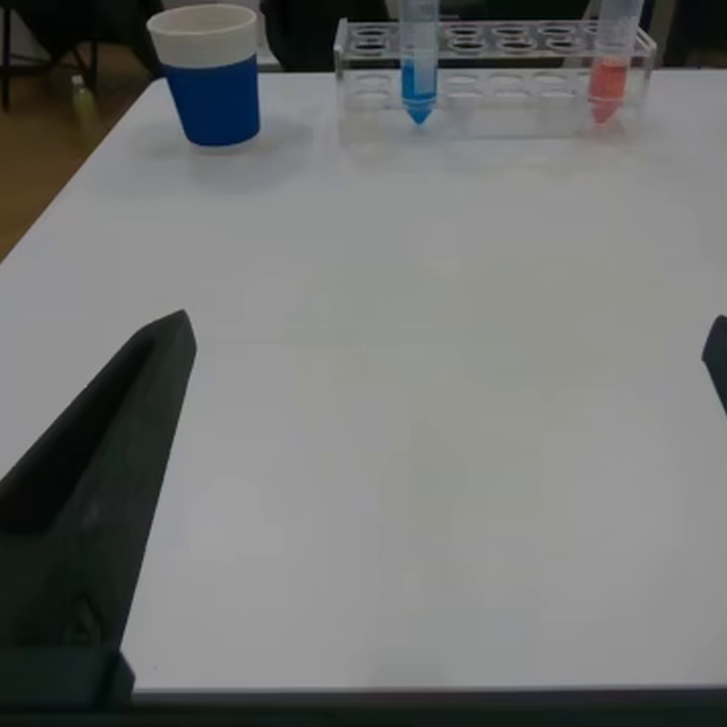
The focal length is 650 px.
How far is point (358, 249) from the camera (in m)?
0.404
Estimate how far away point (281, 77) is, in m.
0.621
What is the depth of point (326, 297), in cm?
36.7
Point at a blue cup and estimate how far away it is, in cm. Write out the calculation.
Pixel: (200, 87)
Edges: (166, 77), (257, 73)
Apparent span = sqrt((257 - 166)^2 + (77 - 73)^2) = 91 px
True span ≈ 6.4 cm
Distance = focal length * true span / apparent span = 650 * 6.4 / 91 = 45.7 cm
